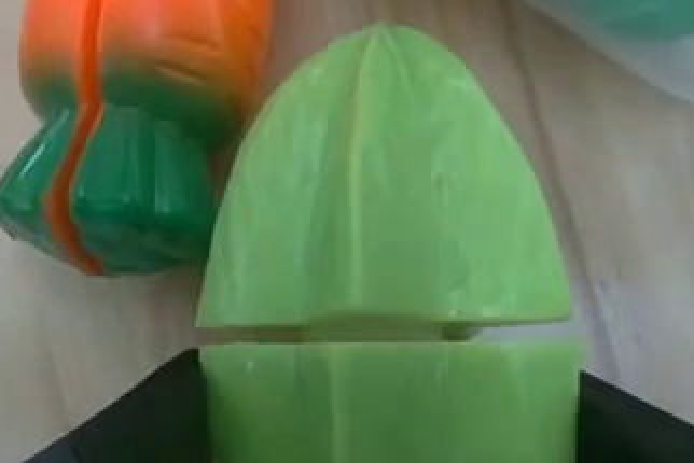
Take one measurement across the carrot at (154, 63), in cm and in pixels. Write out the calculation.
Actual span ≈ 3.7 cm
Opposite edges: (19, 37), (262, 84)
Apparent span = √((262 - 19)² + (84 - 37)²) = 248 px
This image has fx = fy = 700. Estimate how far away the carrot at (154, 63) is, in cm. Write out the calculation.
Distance from the camera = focal length · actual span / apparent span = 700 · 3.7 / 248 = 10.4 cm
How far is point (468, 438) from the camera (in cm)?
8.6
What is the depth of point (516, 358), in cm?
8.7
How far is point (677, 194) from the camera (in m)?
0.126
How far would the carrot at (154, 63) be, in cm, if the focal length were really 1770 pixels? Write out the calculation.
Distance from the camera = focal length · actual span / apparent span = 1770 · 3.7 / 248 = 26.4 cm
